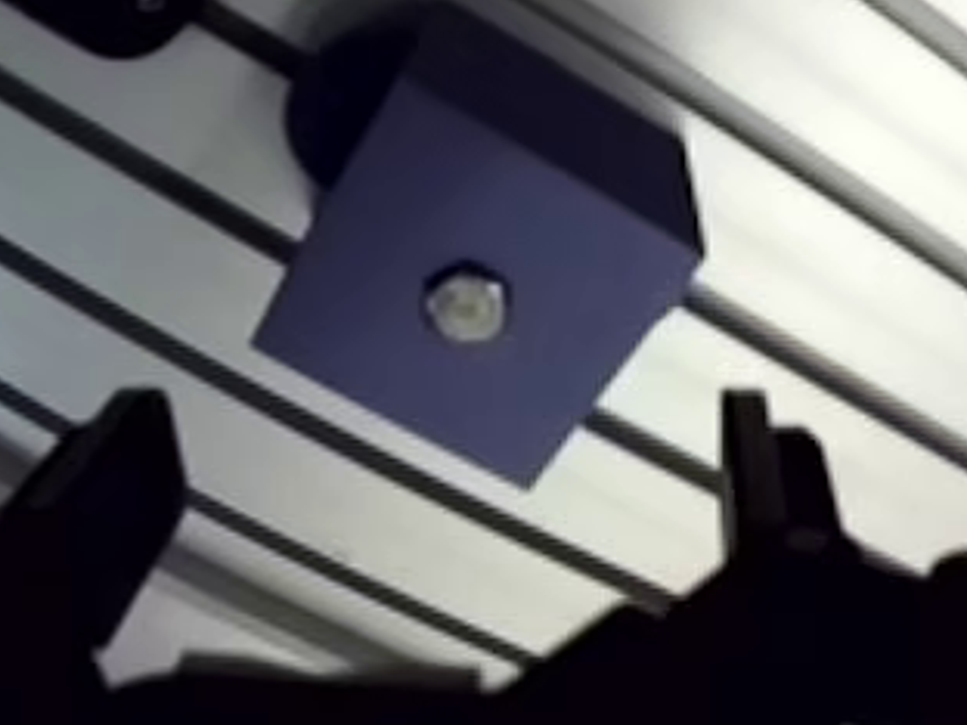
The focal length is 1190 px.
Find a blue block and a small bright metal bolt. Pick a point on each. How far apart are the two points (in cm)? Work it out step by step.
Blue block: pixel (503, 175), depth ≈ 24.2 cm
Small bright metal bolt: pixel (466, 292), depth ≈ 25.3 cm
Offset across the image ≈ 2.6 cm
Depth offset = 25.3 - 24.2 = 1.1 cm
Total distance = √(offset across the image² + depth offset²) = √(2.6² + 1.1²) = 2.8 cm
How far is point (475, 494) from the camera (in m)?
0.367
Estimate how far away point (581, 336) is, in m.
0.260
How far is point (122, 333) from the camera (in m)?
0.336
